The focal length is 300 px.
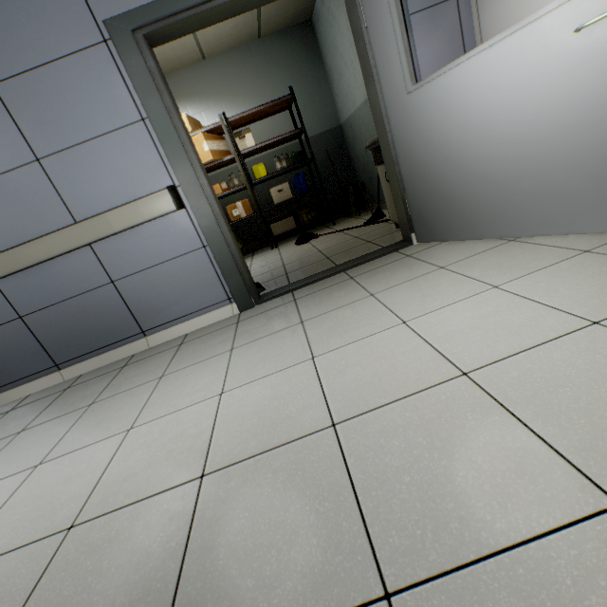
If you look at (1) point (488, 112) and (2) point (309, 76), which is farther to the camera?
(2) point (309, 76)

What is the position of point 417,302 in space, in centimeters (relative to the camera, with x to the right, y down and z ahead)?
(64, -1, 170)

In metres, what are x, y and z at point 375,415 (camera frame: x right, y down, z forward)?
(0.25, 0.39, 1.05)

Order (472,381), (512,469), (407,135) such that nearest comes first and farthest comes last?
(512,469) → (472,381) → (407,135)

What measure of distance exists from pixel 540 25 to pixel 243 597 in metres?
2.47

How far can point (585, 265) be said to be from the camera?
4.74 feet

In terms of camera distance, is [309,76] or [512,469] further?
[309,76]

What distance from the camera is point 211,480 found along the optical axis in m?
1.05

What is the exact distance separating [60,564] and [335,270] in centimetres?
237

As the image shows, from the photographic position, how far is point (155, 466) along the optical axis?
4.00 ft

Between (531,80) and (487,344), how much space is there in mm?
1428

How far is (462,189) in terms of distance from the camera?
2.09 m

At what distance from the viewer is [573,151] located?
1550 mm

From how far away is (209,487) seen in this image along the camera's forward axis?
1.02 m

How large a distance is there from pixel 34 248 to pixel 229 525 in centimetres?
257

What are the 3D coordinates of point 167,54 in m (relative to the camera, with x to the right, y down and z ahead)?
(-2.07, -3.79, 4.62)

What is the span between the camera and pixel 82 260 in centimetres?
244

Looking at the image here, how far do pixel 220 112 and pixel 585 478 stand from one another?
6.47m

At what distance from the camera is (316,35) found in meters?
5.26

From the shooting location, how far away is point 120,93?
7.02 ft

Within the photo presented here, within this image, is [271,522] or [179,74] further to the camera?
[179,74]

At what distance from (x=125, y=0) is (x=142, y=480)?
2844 millimetres

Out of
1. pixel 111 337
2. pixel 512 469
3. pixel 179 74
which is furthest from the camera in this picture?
pixel 179 74
